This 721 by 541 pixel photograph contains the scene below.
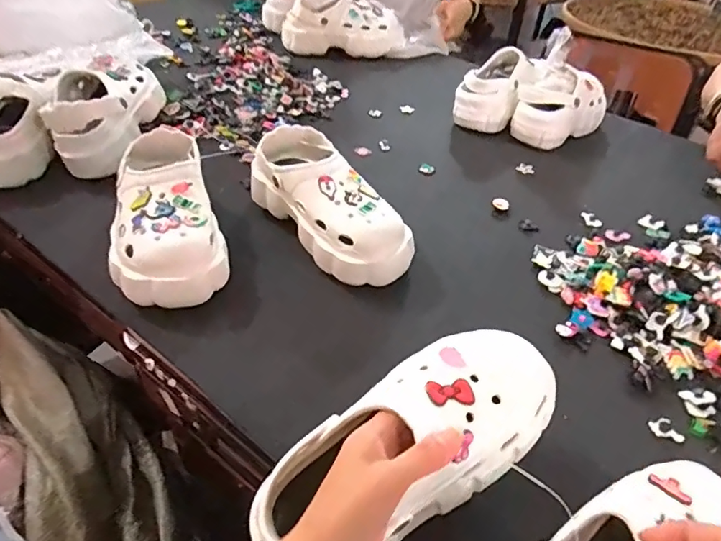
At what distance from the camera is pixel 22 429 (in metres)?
0.643

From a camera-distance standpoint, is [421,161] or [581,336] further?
[421,161]

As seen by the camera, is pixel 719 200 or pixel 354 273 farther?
pixel 719 200

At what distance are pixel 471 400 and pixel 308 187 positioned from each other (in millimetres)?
345

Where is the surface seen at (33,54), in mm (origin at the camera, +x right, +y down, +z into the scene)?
(-614, -405, 1011)

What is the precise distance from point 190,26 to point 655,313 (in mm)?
1120

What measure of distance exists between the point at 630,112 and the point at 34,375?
149.3 cm

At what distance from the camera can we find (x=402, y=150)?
87.5 cm

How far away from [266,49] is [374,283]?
771mm

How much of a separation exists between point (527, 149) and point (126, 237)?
0.671 metres

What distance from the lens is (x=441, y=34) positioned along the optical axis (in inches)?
50.42

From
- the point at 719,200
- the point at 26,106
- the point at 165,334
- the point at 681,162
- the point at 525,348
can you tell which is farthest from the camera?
the point at 681,162

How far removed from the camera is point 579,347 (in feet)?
1.811

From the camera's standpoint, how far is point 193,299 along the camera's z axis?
559 mm

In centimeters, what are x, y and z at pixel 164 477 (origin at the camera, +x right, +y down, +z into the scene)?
(-27.5, 29.1, 72.8)

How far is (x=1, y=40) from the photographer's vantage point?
37.63 inches

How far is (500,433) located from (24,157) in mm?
720

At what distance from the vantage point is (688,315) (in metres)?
0.569

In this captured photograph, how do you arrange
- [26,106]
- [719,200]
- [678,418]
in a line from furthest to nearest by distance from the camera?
[719,200] → [26,106] → [678,418]

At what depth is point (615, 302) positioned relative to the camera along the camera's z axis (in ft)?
1.910

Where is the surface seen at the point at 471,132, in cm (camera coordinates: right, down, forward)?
(20.2, -25.0, 94.0)

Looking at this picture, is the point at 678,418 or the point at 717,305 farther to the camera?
the point at 717,305

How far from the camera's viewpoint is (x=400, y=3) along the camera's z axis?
1.453 meters
